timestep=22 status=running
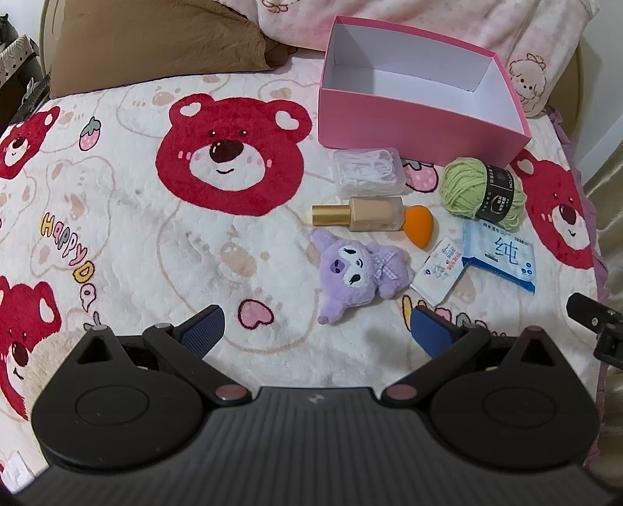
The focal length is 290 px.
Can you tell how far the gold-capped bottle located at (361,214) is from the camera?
approximately 13.0 in
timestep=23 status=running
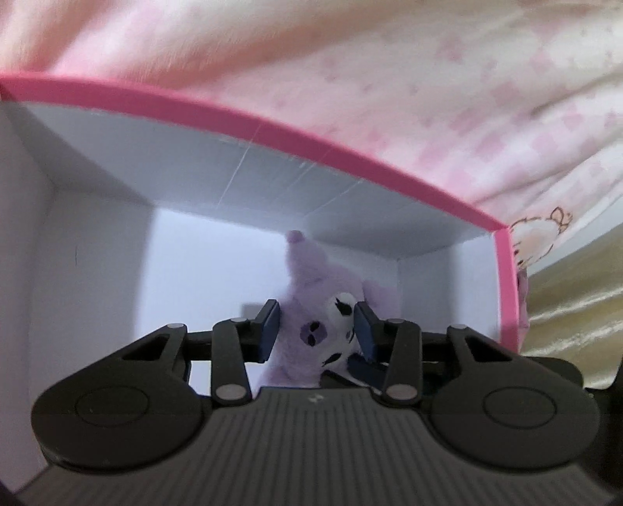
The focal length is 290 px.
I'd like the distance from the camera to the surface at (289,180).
approximately 4.8 in
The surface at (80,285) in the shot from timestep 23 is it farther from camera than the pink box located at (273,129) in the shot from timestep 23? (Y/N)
Y
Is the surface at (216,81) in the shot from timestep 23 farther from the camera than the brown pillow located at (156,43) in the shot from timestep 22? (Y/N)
N
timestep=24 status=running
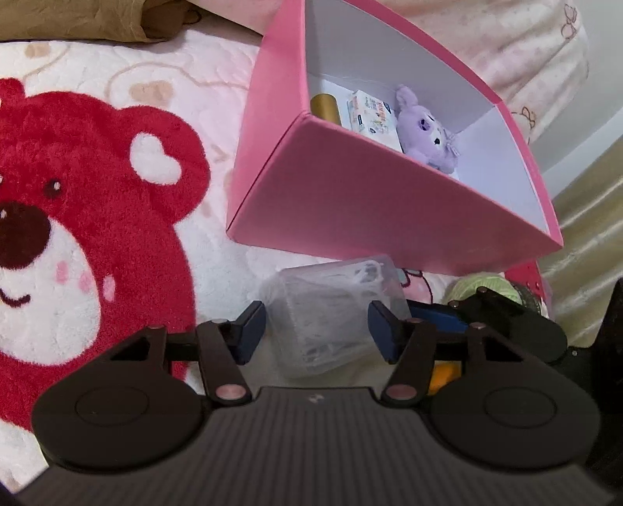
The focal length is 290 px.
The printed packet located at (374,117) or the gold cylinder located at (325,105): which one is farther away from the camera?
the printed packet
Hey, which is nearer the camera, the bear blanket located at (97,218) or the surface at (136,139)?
the bear blanket located at (97,218)
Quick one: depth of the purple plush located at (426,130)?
approximately 10.6 in
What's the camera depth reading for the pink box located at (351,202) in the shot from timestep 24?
approximately 5.0 in
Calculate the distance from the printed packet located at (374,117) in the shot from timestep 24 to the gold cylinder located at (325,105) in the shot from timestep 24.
approximately 2.4 in
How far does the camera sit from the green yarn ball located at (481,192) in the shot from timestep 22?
approximately 12.0 in
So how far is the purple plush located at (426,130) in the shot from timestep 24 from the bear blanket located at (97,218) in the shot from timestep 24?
approximately 11.5 in
